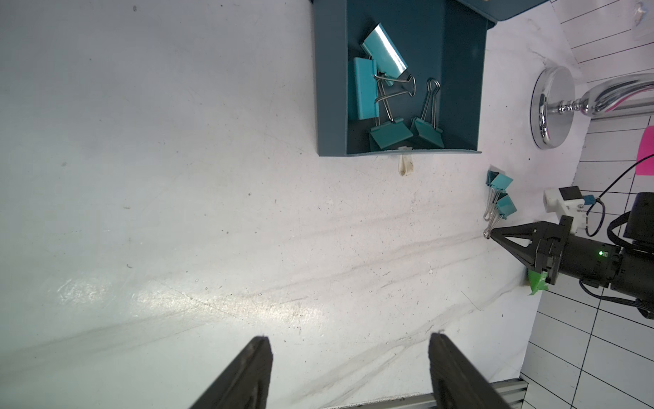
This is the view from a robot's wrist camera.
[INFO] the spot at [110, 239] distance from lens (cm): 18.5
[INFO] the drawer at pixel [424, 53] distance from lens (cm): 29.8
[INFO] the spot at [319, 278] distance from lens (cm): 27.0
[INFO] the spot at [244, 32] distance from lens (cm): 20.8
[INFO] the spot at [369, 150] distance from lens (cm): 27.9
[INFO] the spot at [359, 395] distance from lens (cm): 32.4
